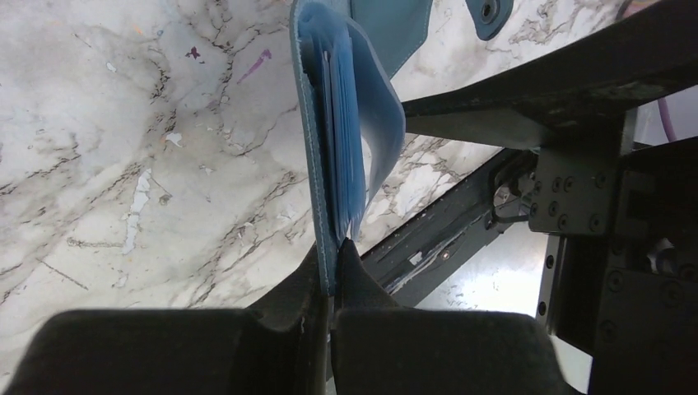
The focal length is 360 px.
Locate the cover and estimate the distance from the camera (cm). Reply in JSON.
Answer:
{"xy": [311, 123], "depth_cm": 9.2}

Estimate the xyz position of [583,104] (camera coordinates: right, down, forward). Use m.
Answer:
(0.070, -0.029, 0.106)

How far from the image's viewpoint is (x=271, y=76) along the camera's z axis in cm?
21.3

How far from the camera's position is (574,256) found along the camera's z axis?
0.472 feet

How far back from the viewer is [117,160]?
0.608 feet

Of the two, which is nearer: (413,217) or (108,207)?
(108,207)

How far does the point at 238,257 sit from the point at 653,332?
0.229 m

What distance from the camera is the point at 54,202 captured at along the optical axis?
17.8 cm

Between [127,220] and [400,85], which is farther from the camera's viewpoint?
[400,85]

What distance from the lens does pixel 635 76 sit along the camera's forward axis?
8.9cm

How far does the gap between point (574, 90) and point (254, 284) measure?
242 millimetres

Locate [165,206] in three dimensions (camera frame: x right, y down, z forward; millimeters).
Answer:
(-111, 3, 210)

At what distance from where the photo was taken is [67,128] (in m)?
0.168

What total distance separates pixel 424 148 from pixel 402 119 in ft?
0.632

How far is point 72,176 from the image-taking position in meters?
0.177

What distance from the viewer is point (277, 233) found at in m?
0.266

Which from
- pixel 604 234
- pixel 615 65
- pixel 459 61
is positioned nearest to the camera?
pixel 615 65

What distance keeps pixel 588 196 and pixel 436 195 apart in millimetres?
232
